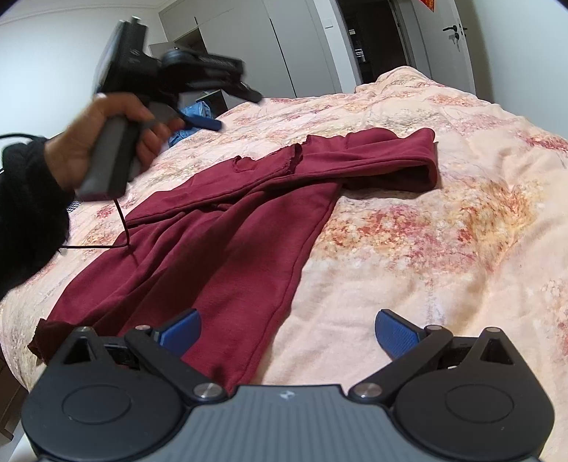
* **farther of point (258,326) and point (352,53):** point (352,53)
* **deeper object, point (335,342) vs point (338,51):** point (338,51)
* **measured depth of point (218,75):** 24.5 centimeters
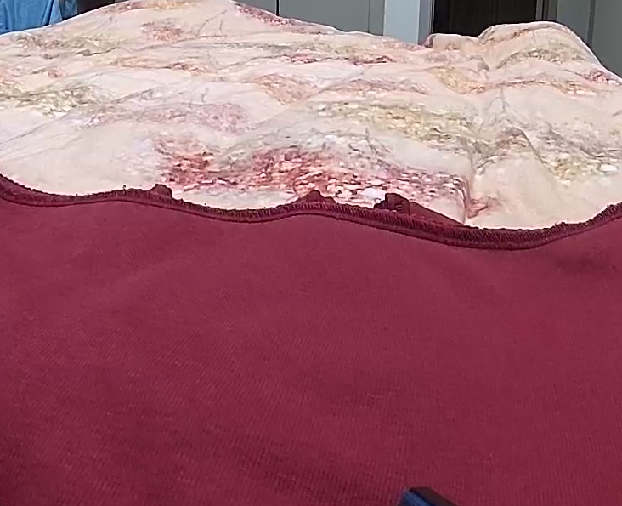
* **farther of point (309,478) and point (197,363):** point (197,363)
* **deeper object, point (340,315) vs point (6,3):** point (6,3)
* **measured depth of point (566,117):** 64.9 centimeters
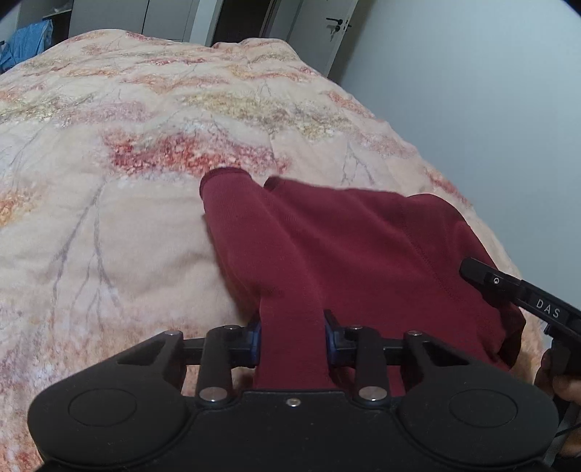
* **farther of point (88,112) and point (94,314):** point (88,112)
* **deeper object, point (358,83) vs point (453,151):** point (358,83)
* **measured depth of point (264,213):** 18.3 centimeters
